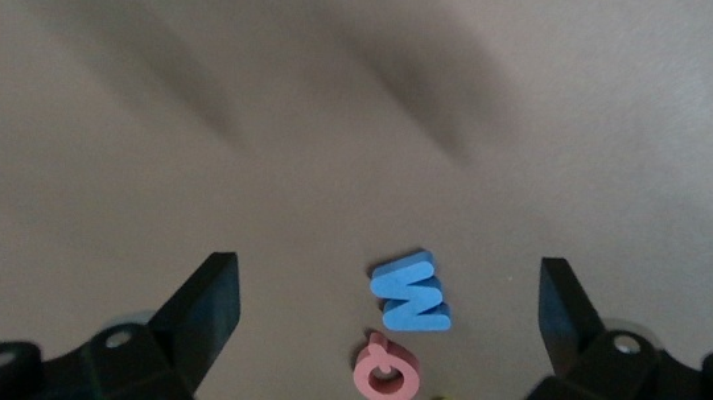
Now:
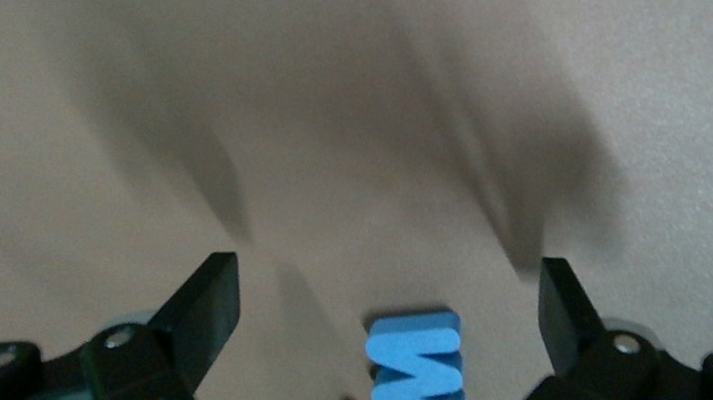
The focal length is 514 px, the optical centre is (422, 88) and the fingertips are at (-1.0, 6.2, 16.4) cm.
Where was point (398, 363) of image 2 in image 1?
[395, 294]
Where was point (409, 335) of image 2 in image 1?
[399, 272]
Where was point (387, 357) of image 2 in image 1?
[387, 292]
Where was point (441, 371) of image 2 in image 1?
[427, 292]
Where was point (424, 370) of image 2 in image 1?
[415, 294]
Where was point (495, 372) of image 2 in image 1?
[467, 286]
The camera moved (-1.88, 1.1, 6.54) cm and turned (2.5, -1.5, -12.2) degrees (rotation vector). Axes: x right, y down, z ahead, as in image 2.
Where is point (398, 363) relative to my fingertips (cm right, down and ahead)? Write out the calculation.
In image 1: (395, 294)
Lens distortion: small
With the camera's turn undone = (395, 294) rotated by (-2.5, 1.5, 12.2) degrees = (362, 311)
Shift in y = 311 - 363 = -52 px
Pixels from centre = 311 - 88 = 223 px
Depth = (focal length * move down - pixels from centre * move ahead) / shift = (514 * 1.1 - 223 * 6.54) / (-52) = (565.4 - 1458.42) / (-52) = -893.02 / (-52) = 17.2 cm
Right of the camera = (x - centre x) * depth / focal length = (398 - 422) * 17.2 / 514 = -0.8 cm
Down from the camera = (y - centre y) * depth / focal length = (363 - 88) * 17.2 / 514 = 9.2 cm
Offset = (right, down, depth) - fingertips = (-0.8, 9.2, 17.2) - (-1.0, 6.2, 16.4) = (0.2, 3.0, 0.8) cm
Would the fingertips close on that exact spot? no
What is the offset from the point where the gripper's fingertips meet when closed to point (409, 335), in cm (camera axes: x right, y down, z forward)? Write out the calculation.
In image 1: (399, 272)
Lens distortion: small
With the camera's turn undone = (399, 272) rotated by (-2.5, 1.5, 12.2) degrees = (371, 289)
Shift in y = 289 - 335 = -46 px
Pixels from centre = 289 - 88 = 201 px
Depth = (focal length * move down - pixels from centre * move ahead) / shift = (514 * 1.1 - 201 * 6.54) / (-46) = (565.4 - 1314.54) / (-46) = -749.14 / (-46) = 16.3 cm
Right of the camera = (x - centre x) * depth / focal length = (409 - 422) * 16.3 / 514 = -0.4 cm
Down from the camera = (y - centre y) * depth / focal length = (335 - 88) * 16.3 / 514 = 7.8 cm
Offset = (right, down, depth) - fingertips = (-0.4, 7.8, 16.3) - (-1.0, 6.2, 16.4) = (0.6, 1.6, -0.1) cm
Would the fingertips close on that exact spot? maybe
